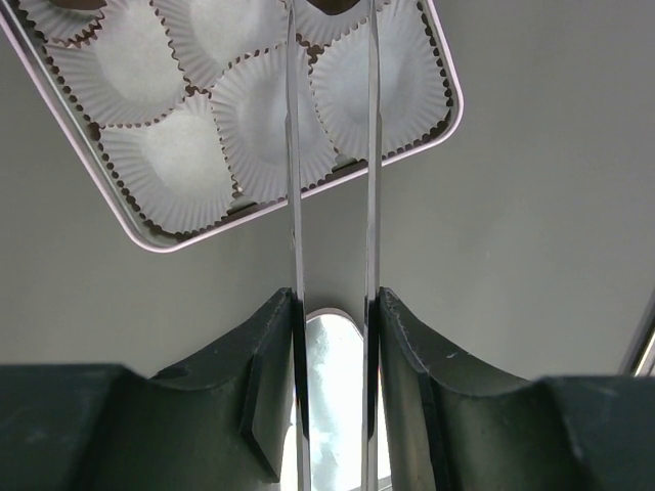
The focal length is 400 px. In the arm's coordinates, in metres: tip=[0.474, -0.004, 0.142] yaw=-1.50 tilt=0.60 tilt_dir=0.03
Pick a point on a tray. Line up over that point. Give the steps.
Tray: at (146, 235)
Where the gripper would land: (331, 225)
Gap right in the picture ≈ -0.101 m
Gap up in the picture ≈ 0.006 m, after correcting for the viewing angle (in raw pixels, the point is below the landing spot)
Picture right, in the arm's axes = (cos(yaw), sin(yaw)) = (cos(-1.50), sin(-1.50)) = (0.071, -0.997)
Picture up, in the arm's axes = (-sin(yaw), cos(yaw)) = (0.997, 0.071)
Move = gap right · picture right + gap up · picture up = -0.101 · (0.071, -0.997) + 0.006 · (0.997, 0.071) = (-0.001, 0.101) m
New position = tip + move = (0.474, -0.004) + (-0.001, 0.101) = (0.473, 0.097) m
Distance to move = √((-0.001)² + 0.101²) = 0.101 m
Lined up before the move (within 0.02 m)? 0.101 ≥ 0.02, so no
